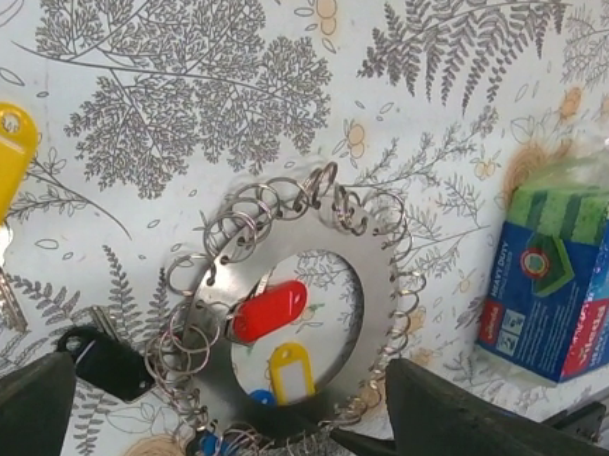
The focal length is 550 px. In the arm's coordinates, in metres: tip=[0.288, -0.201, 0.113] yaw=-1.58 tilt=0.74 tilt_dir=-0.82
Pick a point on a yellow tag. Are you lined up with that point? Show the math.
Yellow tag: at (290, 372)
Spot straight below the gripper: (98, 271)
Offset right in the image ≈ 0.102 m
Offset up in the image ≈ -0.077 m
Image right, in the arm's axes = (cos(yaw), sin(yaw)) = (cos(-1.58), sin(-1.58)) = (-0.009, -1.000)
Image up, in the arm's axes = (-sin(yaw), cos(yaw)) = (1.000, -0.009)
Move = offset right * image right + offset up * image up = 0.102 * (-0.009, -1.000) + (-0.077) * (1.000, -0.009) = (-0.078, -0.101) m
Target = tip + move = (0.288, -0.201) + (-0.078, -0.101) = (0.210, -0.302) m
Distance to move = sqrt((-0.078)^2 + (-0.101)^2) = 0.128 m
Lined up (within 0.02 m)? 0.128 >= 0.02, so no
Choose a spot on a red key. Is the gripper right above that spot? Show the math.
Red key: at (269, 310)
Spot straight below the gripper: (98, 271)
Offset right in the image ≈ 0.081 m
Offset up in the image ≈ -0.033 m
Image right, in the arm's axes = (cos(yaw), sin(yaw)) = (cos(-1.58), sin(-1.58)) = (-0.009, -1.000)
Image up, in the arm's axes = (-sin(yaw), cos(yaw)) = (1.000, -0.009)
Move = offset right * image right + offset up * image up = 0.081 * (-0.009, -1.000) + (-0.033) * (1.000, -0.009) = (-0.034, -0.081) m
Target = tip + move = (0.288, -0.201) + (-0.034, -0.081) = (0.254, -0.282) m
Distance to move = sqrt((-0.034)^2 + (-0.081)^2) = 0.088 m
Lined up (within 0.02 m)? 0.088 >= 0.02, so no
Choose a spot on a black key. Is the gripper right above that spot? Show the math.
Black key: at (106, 361)
Spot straight below the gripper: (98, 271)
Offset right in the image ≈ -0.002 m
Offset up in the image ≈ -0.040 m
Image right, in the arm's axes = (cos(yaw), sin(yaw)) = (cos(-1.58), sin(-1.58)) = (-0.009, -1.000)
Image up, in the arm's axes = (-sin(yaw), cos(yaw)) = (1.000, -0.009)
Move = offset right * image right + offset up * image up = -0.002 * (-0.009, -1.000) + (-0.040) * (1.000, -0.009) = (-0.040, 0.002) m
Target = tip + move = (0.288, -0.201) + (-0.040, 0.002) = (0.248, -0.199) m
Distance to move = sqrt((-0.040)^2 + 0.002^2) = 0.040 m
Lined up (within 0.02 m)? 0.040 >= 0.02, so no
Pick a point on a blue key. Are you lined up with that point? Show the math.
Blue key: at (211, 448)
Spot straight below the gripper: (98, 271)
Offset right in the image ≈ 0.050 m
Offset up in the image ≈ -0.107 m
Image right, in the arm's axes = (cos(yaw), sin(yaw)) = (cos(-1.58), sin(-1.58)) = (-0.009, -1.000)
Image up, in the arm's axes = (-sin(yaw), cos(yaw)) = (1.000, -0.009)
Move = offset right * image right + offset up * image up = 0.050 * (-0.009, -1.000) + (-0.107) * (1.000, -0.009) = (-0.107, -0.049) m
Target = tip + move = (0.288, -0.201) + (-0.107, -0.049) = (0.181, -0.250) m
Distance to move = sqrt((-0.107)^2 + (-0.049)^2) = 0.118 m
Lined up (within 0.02 m)? 0.118 >= 0.02, so no
